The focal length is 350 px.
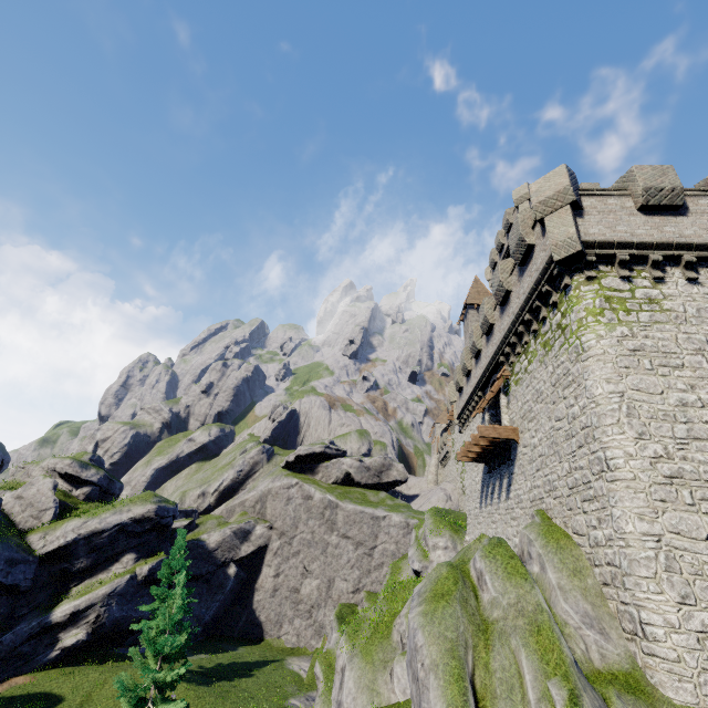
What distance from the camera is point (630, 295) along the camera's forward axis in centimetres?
1145

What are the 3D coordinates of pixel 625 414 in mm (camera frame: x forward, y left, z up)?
(9742, -7474, -1659)

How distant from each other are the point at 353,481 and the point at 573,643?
44726 mm

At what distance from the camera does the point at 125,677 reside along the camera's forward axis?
18.6 m

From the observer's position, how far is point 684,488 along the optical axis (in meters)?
8.76

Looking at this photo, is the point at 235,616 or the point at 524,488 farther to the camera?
the point at 235,616

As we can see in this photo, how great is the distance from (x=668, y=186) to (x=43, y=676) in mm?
47731

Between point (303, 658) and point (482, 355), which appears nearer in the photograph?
point (482, 355)

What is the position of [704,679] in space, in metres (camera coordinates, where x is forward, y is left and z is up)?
(7.15, -7.07, -6.58)

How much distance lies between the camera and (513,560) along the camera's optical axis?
9.98 metres

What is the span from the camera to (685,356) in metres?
10.3

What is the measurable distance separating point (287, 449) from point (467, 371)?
188 feet

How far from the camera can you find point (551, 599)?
32.2ft

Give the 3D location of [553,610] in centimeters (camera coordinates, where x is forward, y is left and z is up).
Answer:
(953, -538, -690)

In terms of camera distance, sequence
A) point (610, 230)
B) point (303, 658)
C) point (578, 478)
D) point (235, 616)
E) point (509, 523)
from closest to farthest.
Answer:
1. point (578, 478)
2. point (610, 230)
3. point (509, 523)
4. point (303, 658)
5. point (235, 616)

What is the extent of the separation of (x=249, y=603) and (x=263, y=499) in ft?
38.7

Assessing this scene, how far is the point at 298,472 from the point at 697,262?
49.9 m

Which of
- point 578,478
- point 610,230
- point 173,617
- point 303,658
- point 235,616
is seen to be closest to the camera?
point 578,478

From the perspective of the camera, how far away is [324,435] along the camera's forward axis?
76.1m

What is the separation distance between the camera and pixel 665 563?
8.10 meters

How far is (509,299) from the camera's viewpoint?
17.5 metres

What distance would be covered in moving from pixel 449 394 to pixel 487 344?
429 inches

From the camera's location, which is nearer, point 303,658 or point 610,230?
point 610,230
